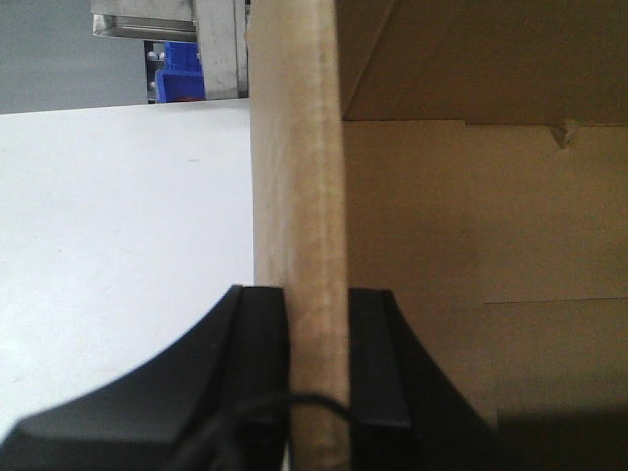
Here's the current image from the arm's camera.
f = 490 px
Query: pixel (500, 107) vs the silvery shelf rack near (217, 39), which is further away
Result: the silvery shelf rack near (217, 39)
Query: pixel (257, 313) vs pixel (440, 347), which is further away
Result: pixel (440, 347)
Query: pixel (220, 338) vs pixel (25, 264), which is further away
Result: pixel (25, 264)
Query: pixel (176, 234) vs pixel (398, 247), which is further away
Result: pixel (176, 234)
